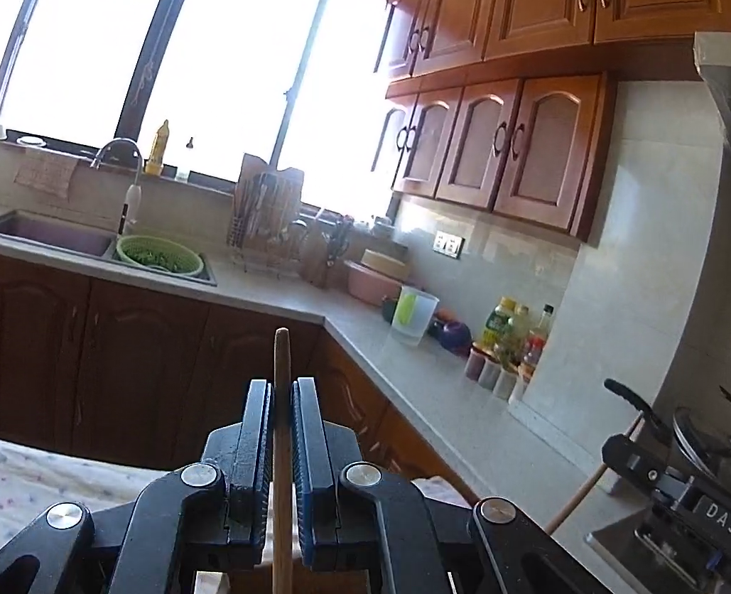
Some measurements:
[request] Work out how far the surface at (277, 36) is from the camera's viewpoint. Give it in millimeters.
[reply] 1711 mm
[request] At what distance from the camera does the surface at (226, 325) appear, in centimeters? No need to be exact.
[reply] 125 cm
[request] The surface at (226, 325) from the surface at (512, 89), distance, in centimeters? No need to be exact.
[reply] 111 cm
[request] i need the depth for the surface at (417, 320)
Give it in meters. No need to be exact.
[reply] 1.36 m
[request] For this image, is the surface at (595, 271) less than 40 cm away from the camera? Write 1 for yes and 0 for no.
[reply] 0
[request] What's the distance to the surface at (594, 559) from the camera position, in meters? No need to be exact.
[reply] 0.52 m
